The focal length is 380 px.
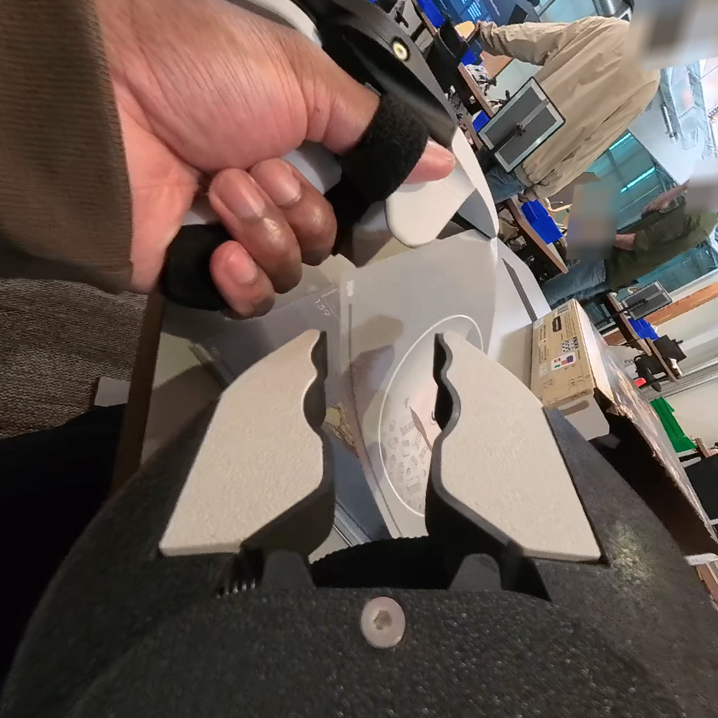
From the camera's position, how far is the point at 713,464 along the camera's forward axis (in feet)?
6.751

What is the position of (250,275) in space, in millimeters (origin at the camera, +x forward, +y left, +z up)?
(136, 37, 29)

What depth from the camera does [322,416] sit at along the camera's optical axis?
109 millimetres

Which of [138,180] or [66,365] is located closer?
[138,180]

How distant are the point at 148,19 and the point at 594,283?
3033 millimetres

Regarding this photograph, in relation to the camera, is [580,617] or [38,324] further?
[38,324]

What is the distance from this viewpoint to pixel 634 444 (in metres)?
0.518

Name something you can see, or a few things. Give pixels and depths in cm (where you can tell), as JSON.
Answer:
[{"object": "grey table", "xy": [512, 293]}, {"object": "small tan printed carton", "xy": [563, 355], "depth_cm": 46.4}, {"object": "black-and-white handle", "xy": [366, 56], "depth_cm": 13.7}]

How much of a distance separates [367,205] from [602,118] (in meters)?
2.275

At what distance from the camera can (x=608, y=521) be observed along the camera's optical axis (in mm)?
65

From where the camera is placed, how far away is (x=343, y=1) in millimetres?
131

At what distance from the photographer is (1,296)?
2.938 feet

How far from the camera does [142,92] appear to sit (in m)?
0.103

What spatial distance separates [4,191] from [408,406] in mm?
149

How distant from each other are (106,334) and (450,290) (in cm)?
107.1

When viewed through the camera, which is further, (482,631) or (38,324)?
(38,324)

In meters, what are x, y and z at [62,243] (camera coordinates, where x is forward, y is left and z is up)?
(0.106, 0.078, 0.031)

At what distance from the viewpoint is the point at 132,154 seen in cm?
10.9
